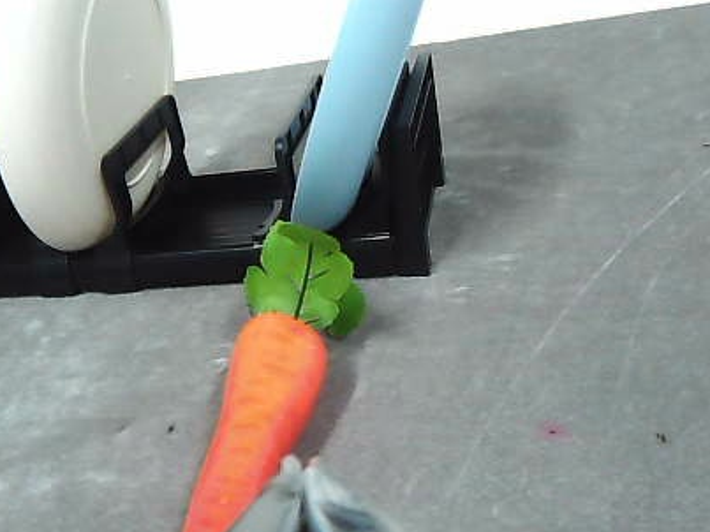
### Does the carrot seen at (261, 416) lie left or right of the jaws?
Left.

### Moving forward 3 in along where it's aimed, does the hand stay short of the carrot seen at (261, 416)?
Yes.

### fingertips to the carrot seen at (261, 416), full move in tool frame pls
Left by 0.6 in, down by 2.5 in, forward by 5.8 in.

